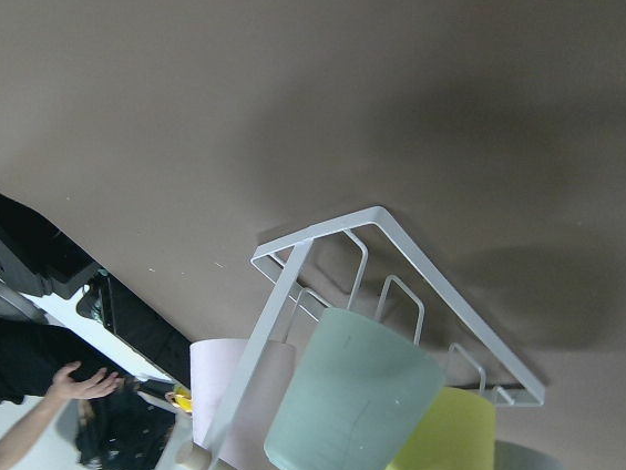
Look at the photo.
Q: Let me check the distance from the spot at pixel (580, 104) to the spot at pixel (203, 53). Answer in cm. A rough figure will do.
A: Around 19 centimetres.
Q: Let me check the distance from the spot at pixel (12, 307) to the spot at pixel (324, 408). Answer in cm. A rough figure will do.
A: Around 149 centimetres.
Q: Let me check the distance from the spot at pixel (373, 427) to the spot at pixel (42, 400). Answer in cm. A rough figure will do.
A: Around 146 centimetres.
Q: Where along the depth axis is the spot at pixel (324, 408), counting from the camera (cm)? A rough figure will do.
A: Around 25 centimetres.
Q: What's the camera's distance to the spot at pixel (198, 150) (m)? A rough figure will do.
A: Around 0.35 metres.
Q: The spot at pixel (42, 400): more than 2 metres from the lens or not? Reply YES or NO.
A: NO.
